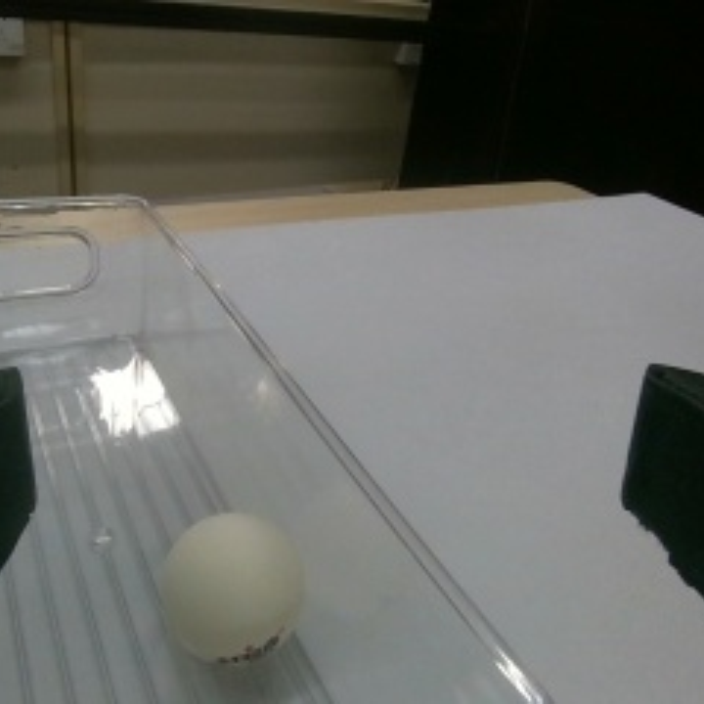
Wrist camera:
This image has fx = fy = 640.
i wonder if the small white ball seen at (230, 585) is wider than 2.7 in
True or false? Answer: False.
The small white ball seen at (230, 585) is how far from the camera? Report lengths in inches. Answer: 6.6
